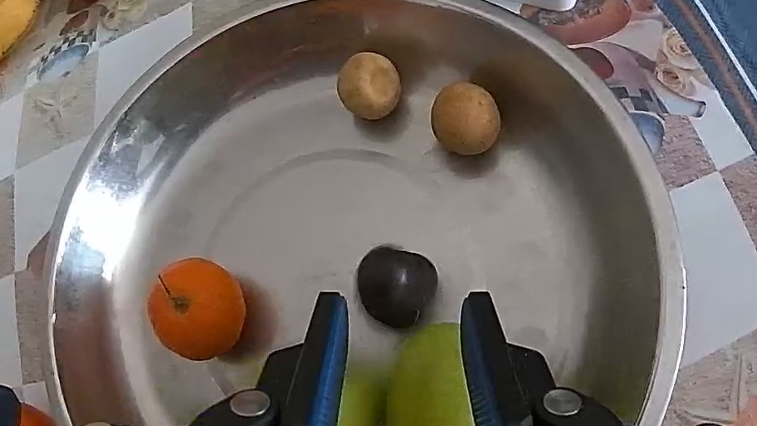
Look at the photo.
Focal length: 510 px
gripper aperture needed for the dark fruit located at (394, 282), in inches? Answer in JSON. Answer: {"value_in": 1.1}
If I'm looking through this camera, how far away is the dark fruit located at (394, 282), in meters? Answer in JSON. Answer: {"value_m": 0.165}
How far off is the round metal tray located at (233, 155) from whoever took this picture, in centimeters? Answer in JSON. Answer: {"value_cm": 21.3}
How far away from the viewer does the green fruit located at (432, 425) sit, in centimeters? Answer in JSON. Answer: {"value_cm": 13.2}
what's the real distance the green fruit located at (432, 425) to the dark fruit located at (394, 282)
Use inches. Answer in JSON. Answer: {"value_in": 2.0}
